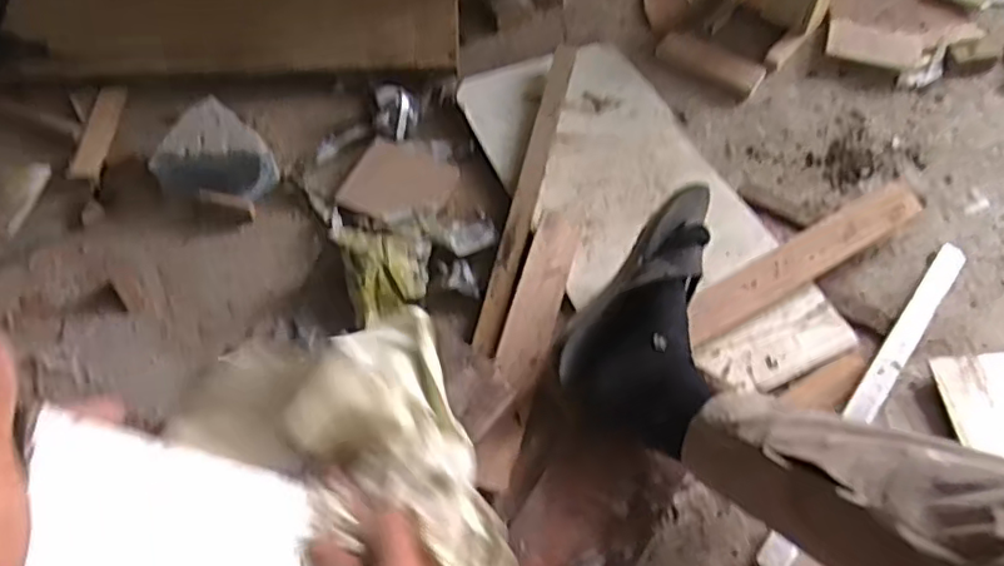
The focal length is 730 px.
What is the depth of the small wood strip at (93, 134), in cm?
99.9
